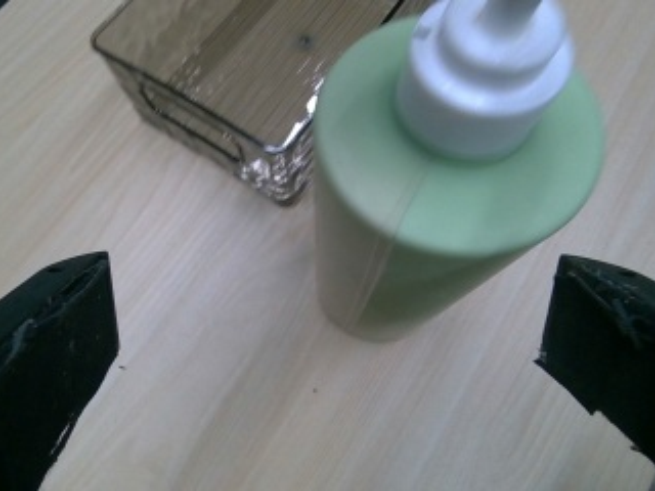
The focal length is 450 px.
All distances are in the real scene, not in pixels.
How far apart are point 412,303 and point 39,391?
0.442ft

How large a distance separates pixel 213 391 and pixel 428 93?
23.2cm

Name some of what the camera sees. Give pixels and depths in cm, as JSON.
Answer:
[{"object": "bottle", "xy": [426, 205], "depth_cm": 11.7}]

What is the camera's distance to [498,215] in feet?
0.382

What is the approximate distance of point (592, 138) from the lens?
124 millimetres

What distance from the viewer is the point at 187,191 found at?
318mm

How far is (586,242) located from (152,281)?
0.959 ft

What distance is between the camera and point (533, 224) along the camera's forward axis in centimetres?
11.6

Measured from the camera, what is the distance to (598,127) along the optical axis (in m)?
0.126

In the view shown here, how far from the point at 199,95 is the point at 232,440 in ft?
0.838

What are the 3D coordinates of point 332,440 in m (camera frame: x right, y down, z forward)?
(0.002, 0.117, 0.266)

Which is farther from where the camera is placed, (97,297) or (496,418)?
(496,418)

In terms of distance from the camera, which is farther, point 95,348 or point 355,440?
point 355,440

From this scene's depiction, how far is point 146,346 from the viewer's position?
281mm

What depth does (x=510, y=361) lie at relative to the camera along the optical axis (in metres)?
0.283

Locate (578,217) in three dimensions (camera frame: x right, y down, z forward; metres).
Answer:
(0.168, -0.019, 0.315)

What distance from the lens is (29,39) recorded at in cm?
36.4

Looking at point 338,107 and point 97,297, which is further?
point 338,107
